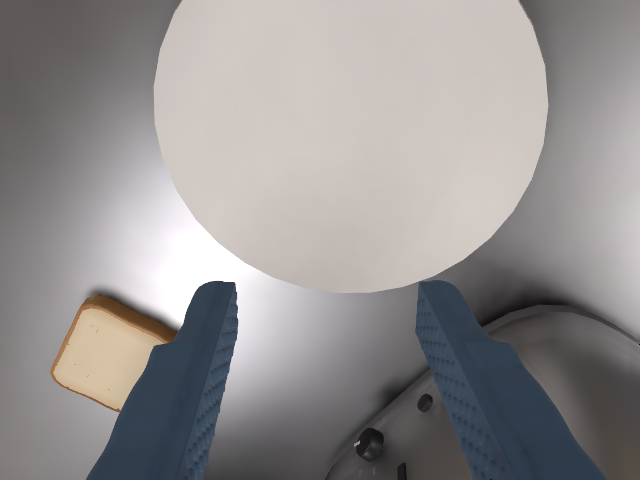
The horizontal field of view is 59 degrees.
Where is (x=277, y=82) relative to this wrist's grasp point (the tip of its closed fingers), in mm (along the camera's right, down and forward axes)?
(-27, -112, 162)

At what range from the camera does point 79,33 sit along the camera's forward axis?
33.2 cm

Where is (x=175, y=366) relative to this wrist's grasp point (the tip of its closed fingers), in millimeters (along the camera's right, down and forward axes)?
(-32, 7, -49)

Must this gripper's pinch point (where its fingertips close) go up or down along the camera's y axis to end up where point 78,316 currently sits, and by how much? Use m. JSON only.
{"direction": "down", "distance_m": 0.038}

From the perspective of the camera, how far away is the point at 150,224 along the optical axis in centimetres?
39.4

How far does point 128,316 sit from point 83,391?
0.092m

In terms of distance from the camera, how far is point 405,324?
417mm

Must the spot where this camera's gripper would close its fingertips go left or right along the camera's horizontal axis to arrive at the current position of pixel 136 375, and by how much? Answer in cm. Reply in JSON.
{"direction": "left", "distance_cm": 14.9}

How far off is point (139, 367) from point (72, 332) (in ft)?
0.188

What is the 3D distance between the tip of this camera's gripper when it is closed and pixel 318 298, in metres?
0.246

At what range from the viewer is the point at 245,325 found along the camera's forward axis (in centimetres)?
43.1

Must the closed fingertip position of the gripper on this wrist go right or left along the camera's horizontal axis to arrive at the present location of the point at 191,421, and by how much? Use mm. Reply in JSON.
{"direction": "left", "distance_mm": 25}

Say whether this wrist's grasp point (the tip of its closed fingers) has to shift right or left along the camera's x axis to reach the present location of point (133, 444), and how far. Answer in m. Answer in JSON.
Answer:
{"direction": "left", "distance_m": 0.033}

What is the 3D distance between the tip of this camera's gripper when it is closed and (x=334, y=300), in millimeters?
246

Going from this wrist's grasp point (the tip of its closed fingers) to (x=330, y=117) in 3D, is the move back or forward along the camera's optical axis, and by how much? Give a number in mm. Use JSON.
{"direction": "forward", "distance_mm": 169}

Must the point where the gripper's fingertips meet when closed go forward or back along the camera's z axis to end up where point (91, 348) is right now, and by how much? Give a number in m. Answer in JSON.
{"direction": "forward", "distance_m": 0.273}

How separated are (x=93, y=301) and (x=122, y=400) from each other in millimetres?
98

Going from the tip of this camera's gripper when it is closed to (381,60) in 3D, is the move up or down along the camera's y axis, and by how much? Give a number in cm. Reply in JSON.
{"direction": "up", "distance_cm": 12.1}

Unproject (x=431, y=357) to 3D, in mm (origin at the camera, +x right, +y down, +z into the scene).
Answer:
(29, 31, 148)

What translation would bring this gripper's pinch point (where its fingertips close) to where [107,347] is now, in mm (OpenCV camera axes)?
(-167, 64, 271)
